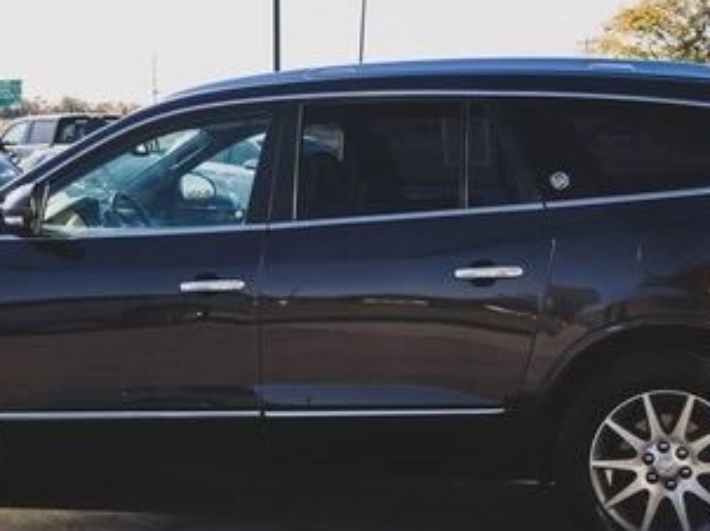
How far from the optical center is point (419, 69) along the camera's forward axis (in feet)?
17.5

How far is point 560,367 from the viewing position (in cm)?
492

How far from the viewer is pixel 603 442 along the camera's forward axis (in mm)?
4957

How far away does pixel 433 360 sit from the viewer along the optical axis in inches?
195

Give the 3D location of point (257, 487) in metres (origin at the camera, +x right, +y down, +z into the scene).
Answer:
(-0.44, 1.00, 6.10)

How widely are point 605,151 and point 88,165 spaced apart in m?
2.01

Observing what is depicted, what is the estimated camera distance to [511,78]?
518 cm

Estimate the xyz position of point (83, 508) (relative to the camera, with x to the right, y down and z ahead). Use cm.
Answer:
(-115, 103, 569)

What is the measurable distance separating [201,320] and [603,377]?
4.92ft

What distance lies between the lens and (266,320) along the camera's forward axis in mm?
5029

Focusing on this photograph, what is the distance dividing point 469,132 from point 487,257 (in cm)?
51

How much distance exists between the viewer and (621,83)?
16.7 ft

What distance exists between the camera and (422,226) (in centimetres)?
503

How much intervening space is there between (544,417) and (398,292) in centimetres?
70

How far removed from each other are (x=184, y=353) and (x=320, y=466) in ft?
2.18

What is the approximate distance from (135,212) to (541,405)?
173cm

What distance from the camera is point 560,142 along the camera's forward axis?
16.7 feet

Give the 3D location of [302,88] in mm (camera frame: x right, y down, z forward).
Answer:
(-208, -699, 5268)
